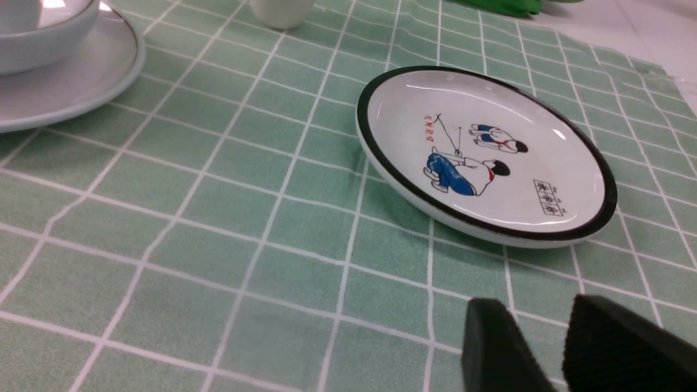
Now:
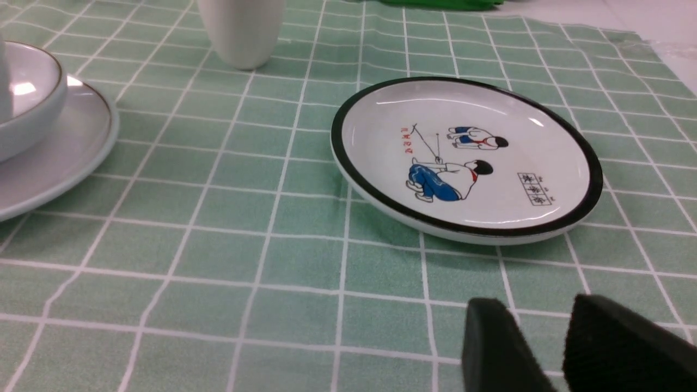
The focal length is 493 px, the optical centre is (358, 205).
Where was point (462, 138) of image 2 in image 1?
[483, 136]
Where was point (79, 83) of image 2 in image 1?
[109, 9]
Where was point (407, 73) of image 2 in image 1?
[437, 63]
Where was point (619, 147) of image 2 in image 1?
[632, 173]
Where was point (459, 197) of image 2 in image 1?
[474, 193]
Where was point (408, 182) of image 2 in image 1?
[426, 169]
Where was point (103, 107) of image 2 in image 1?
[130, 37]
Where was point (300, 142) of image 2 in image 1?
[322, 111]
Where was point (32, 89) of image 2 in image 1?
[62, 5]
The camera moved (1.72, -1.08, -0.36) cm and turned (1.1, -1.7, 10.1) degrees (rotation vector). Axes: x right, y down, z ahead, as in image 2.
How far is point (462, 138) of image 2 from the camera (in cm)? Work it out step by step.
Match in image 1: (483, 136)
Lens distortion: small
With the camera's turn undone = (483, 136) rotated by (-1.1, 1.7, -10.1) degrees = (485, 123)
Shift in x = 485 - 462 = 23 px
Pixels from centre = 485 - 358 = 127 px
Depth = (focal length · move right - pixels from centre · move ahead) / shift = (493 · 1.72 - 127 · (-0.36)) / 23 = (847.96 - (-45.72)) / 23 = 893.68 / 23 = 38.9 cm
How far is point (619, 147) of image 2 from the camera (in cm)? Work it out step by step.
Match in image 1: (632, 173)
Lens distortion: small
With the camera's turn undone = (632, 173) rotated by (-1.1, 1.7, -10.1) degrees = (642, 132)
Shift in x = 642 - 619 = 23 px
Pixels from centre = 642 - 358 = 284 px
Depth = (focal length · move right - pixels from centre · move ahead) / shift = (493 · 1.72 - 284 · (-0.36)) / 23 = (847.96 - (-102.24)) / 23 = 950.2 / 23 = 41.3 cm
